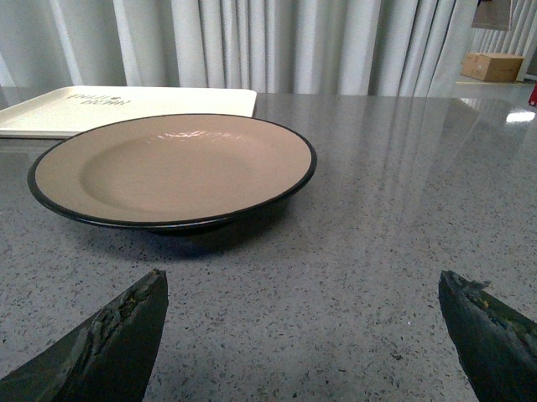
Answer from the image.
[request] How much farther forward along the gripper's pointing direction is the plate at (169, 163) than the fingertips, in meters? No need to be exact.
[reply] 0.23
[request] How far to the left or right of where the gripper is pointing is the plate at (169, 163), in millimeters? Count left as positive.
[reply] +106
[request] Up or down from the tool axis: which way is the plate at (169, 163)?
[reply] down
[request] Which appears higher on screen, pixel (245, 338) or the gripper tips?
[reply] the gripper tips
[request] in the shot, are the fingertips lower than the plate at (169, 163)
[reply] yes
